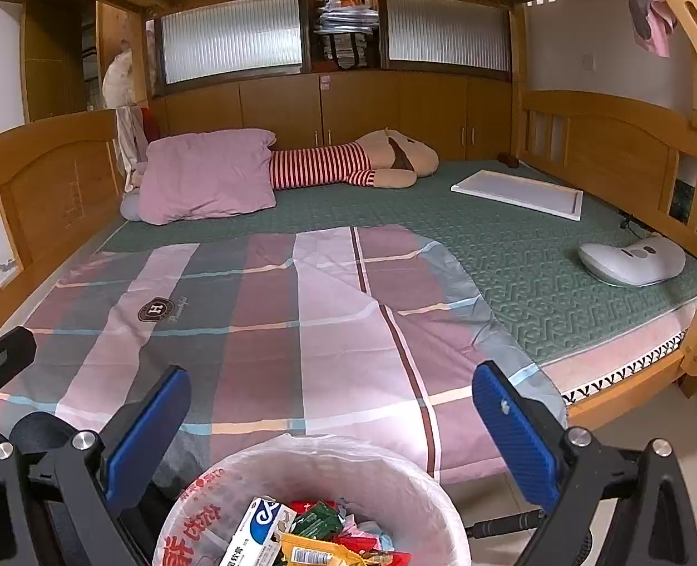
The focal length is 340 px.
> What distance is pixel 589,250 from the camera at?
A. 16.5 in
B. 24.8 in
B
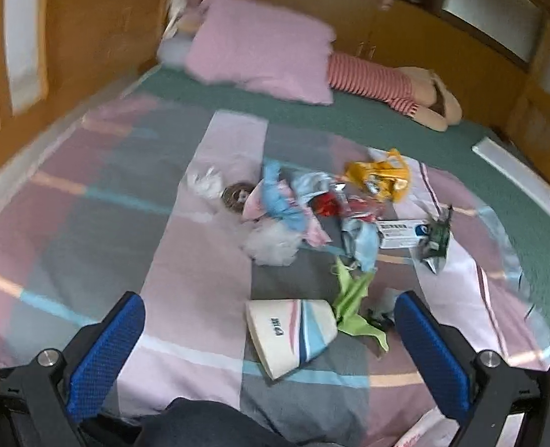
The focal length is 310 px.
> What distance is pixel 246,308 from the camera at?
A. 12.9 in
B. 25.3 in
A
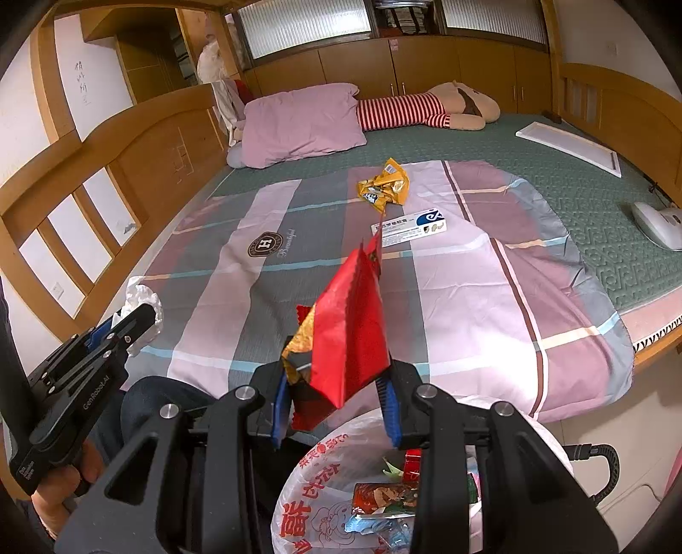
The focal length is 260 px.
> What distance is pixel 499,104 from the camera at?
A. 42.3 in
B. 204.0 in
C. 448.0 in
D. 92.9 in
A
